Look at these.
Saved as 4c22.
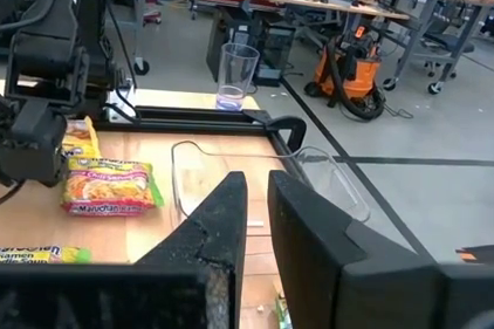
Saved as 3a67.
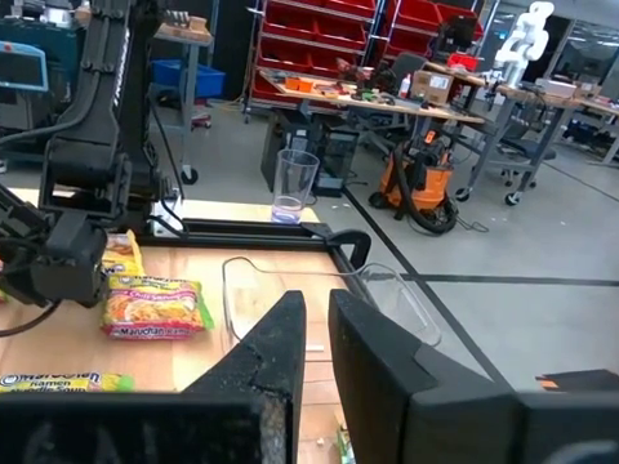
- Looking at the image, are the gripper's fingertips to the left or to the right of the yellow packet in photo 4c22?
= right
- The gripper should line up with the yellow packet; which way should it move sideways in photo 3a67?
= left
